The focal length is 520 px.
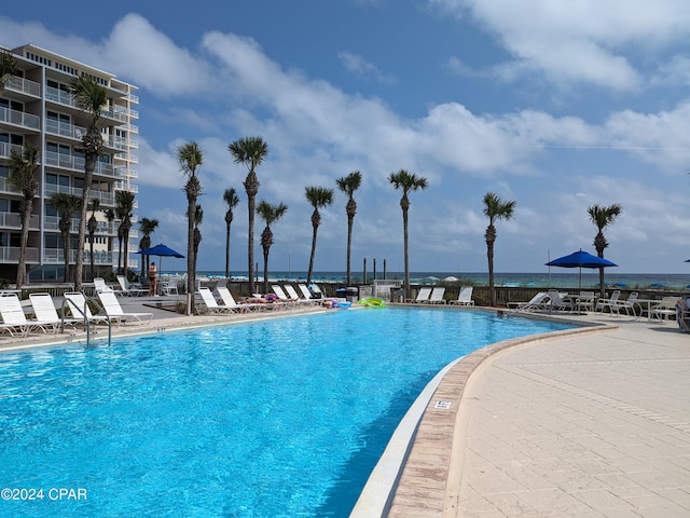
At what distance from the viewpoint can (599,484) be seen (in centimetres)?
327

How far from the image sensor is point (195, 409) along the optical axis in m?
6.66

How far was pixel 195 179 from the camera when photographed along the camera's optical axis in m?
19.4

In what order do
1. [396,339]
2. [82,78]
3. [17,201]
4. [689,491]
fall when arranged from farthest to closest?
1. [17,201]
2. [82,78]
3. [396,339]
4. [689,491]

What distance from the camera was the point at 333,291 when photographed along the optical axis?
28797 mm

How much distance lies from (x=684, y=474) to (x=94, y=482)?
451 centimetres

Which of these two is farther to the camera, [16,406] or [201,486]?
[16,406]

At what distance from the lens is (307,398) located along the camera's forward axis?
7.26 metres

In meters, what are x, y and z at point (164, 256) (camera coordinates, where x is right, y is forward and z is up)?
(-9.87, 28.52, 0.15)

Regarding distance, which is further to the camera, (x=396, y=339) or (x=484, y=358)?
(x=396, y=339)

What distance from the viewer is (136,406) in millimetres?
6801

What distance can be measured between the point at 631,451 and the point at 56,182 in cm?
3769

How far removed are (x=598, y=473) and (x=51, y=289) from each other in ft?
74.8

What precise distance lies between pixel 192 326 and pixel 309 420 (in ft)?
29.9

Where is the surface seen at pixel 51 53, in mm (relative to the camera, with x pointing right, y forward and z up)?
(-20539, 36469, 14358)

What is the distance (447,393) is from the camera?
17.6 feet

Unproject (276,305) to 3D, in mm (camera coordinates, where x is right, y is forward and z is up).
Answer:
(-2682, 20438, -1837)

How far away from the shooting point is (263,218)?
117 ft

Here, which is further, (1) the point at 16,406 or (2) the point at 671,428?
(1) the point at 16,406

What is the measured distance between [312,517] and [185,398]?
153 inches

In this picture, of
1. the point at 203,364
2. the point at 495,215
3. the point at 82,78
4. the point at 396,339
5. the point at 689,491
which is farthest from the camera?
the point at 495,215

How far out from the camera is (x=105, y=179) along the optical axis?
38.2m

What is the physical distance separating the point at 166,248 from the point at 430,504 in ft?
91.9
